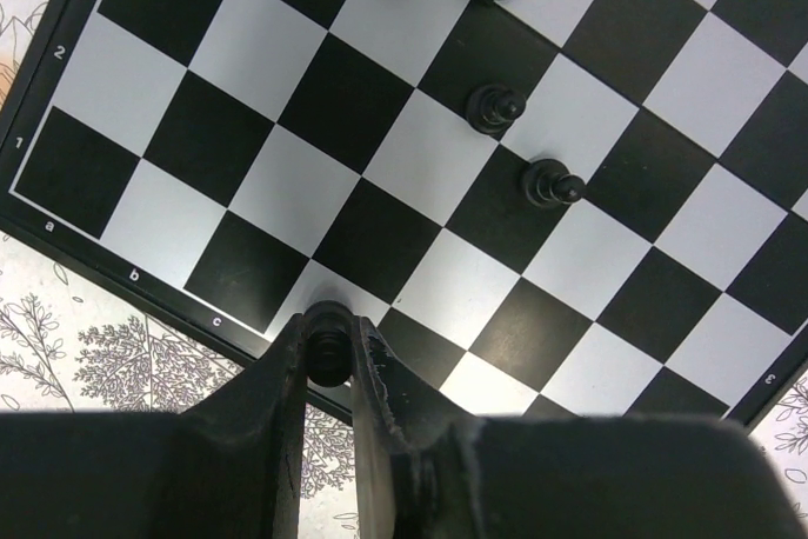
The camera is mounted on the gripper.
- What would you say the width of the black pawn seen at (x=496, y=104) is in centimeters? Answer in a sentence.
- The span of the black pawn seen at (x=496, y=104) from edge to edge is 1.5 cm.
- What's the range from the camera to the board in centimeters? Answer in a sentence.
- In camera coordinates, the board has a depth of 16.3 cm.
